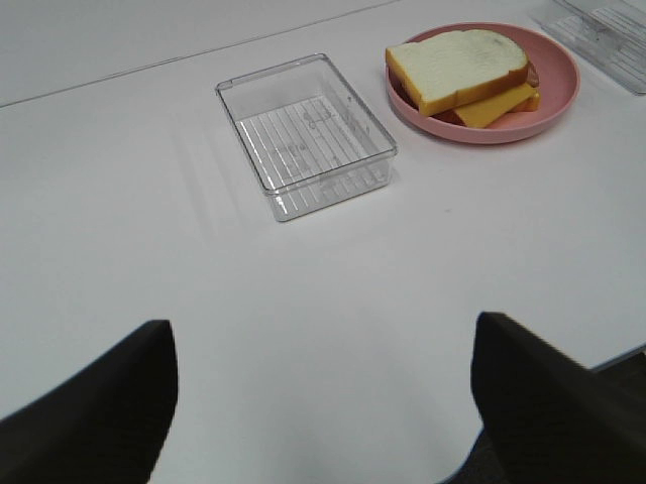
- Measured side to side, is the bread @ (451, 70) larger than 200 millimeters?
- no
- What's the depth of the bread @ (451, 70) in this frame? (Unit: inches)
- Looks like 20.9 inches.
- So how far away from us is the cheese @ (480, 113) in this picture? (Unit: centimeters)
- 52.8 centimeters, roughly.
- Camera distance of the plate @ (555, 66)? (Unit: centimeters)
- That's 57.5 centimeters.
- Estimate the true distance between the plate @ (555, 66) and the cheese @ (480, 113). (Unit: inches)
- ~5.0 inches
